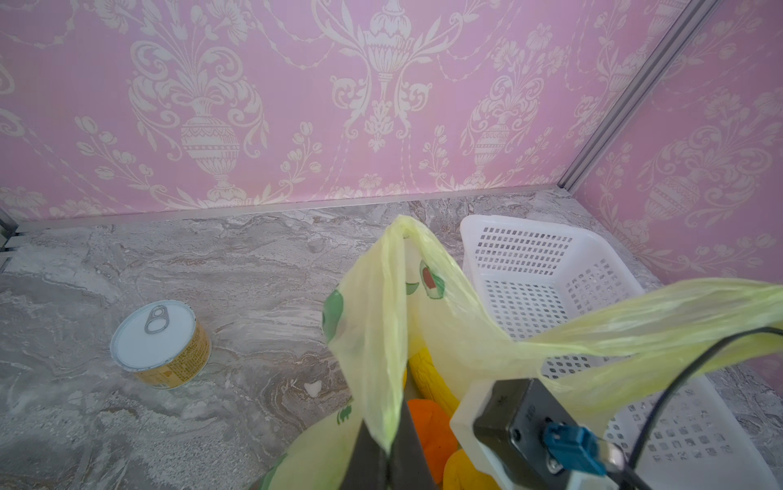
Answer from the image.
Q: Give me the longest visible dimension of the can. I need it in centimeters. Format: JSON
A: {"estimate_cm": 9}
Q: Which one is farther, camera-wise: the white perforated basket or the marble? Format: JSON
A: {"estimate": "white perforated basket"}
